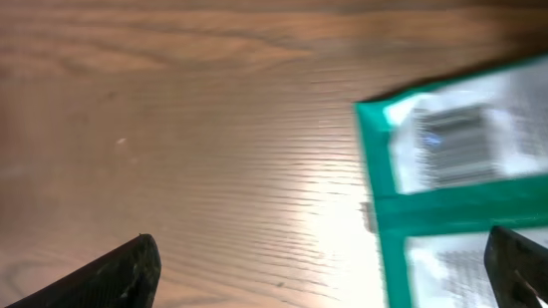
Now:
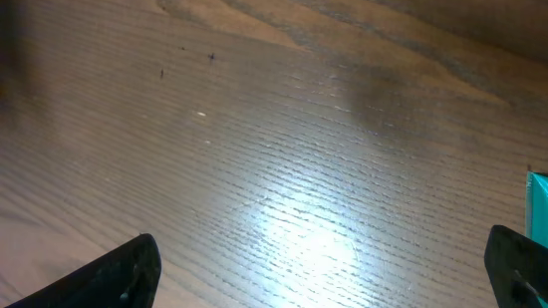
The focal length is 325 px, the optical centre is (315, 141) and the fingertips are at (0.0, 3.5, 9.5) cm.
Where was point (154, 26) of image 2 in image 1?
[66, 85]
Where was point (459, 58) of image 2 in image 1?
[266, 30]
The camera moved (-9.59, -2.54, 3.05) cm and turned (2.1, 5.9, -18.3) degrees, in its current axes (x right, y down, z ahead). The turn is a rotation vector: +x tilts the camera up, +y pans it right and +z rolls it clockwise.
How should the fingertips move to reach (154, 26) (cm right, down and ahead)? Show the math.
Match in image 1: (66, 85)
Lens distortion: small
Without the rotation = (66, 85) rotated by (-2.1, -5.9, 18.3) degrees = (44, 6)
Disparity in x = 44 − 154 = -110 px
Pixels from centre = 44 − 315 = -271 px
Depth = (focal length × move right − pixels from centre × move ahead) / disparity = (325 × (-9.59) − (-271) × 3.05) / (-110) = (-3116.75 − (-826.55)) / (-110) = -2290.2 / (-110) = 20.8 cm
Right of the camera = (x − centre x) × depth / focal length = (154 − 315) × 20.8 / 325 = -10.3 cm
Down from the camera = (y − centre y) × depth / focal length = (26 − 141) × 20.8 / 325 = -7.4 cm
From the fingertips = (right, down, depth) − fingertips = (-10.3, -7.4, 20.8) − (0.0, 3.5, 9.5) = (-10.3, -10.9, 11.3) cm
Between the fingers? no
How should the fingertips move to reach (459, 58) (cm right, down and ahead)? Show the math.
Match in image 1: (266, 30)
Lens distortion: small
Without the rotation = (266, 30) rotated by (-2.1, -5.9, 18.3) degrees = (268, 26)
Disparity in x = 268 − 459 = -191 px
Pixels from centre = 268 − 315 = -47 px
Depth = (focal length × move right − pixels from centre × move ahead) / disparity = (325 × (-9.59) − (-47) × 3.05) / (-191) = (-3116.75 − (-143.35)) / (-191) = -2973.4 / (-191) = 15.6 cm
Right of the camera = (x − centre x) × depth / focal length = (459 − 315) × 15.6 / 325 = 6.9 cm
Down from the camera = (y − centre y) × depth / focal length = (58 − 141) × 15.6 / 325 = -4.0 cm
From the fingertips = (right, down, depth) − fingertips = (6.9, -4.0, 15.6) − (0.0, 3.5, 9.5) = (6.9, -7.5, 6.1) cm
Between the fingers? no
